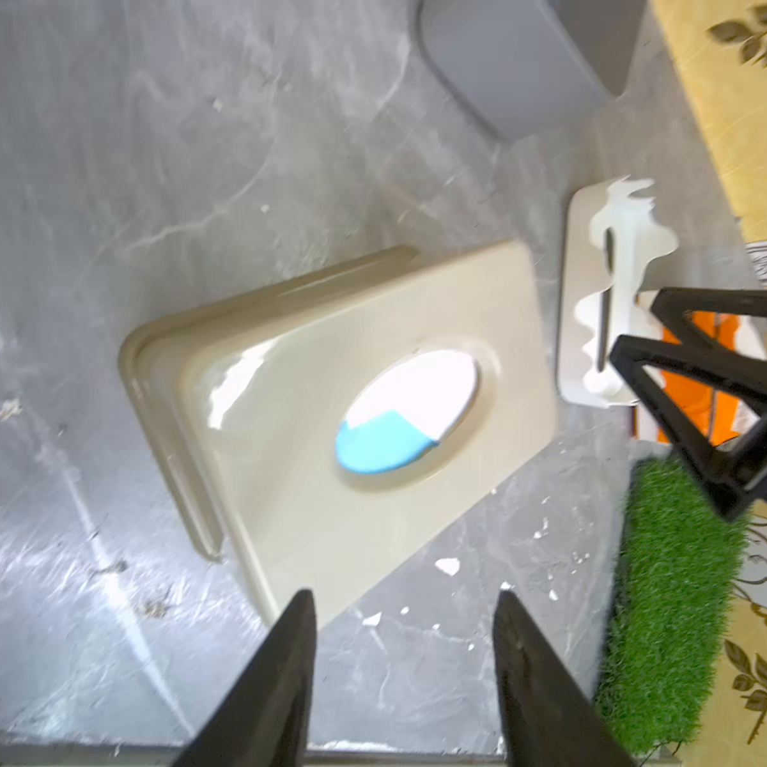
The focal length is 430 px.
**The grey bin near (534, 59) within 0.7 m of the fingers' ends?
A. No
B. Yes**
B

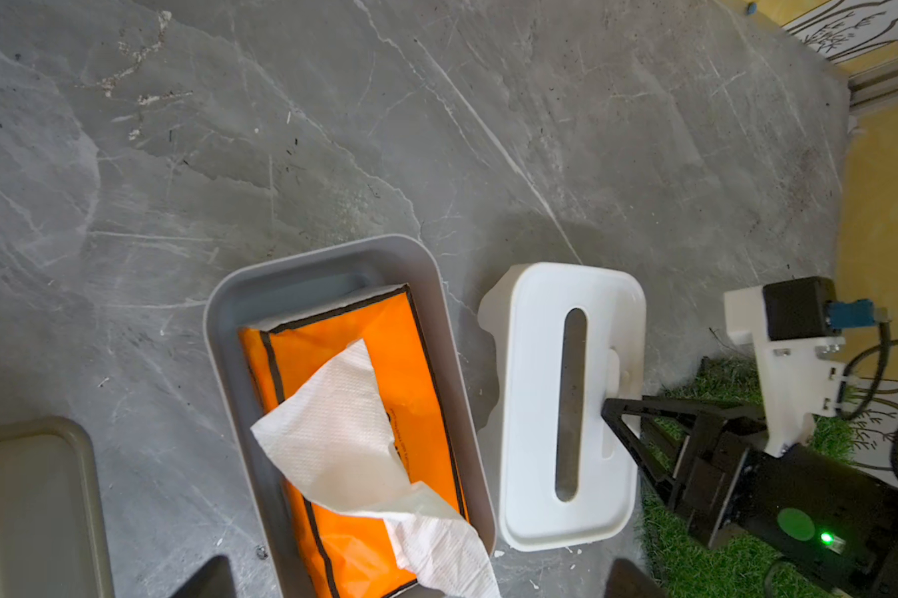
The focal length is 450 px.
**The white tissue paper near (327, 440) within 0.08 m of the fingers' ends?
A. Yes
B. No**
B

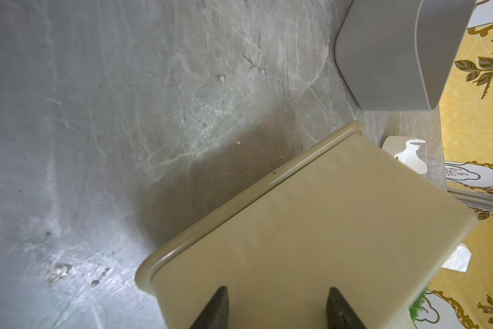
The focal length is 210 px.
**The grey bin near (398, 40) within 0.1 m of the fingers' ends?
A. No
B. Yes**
A

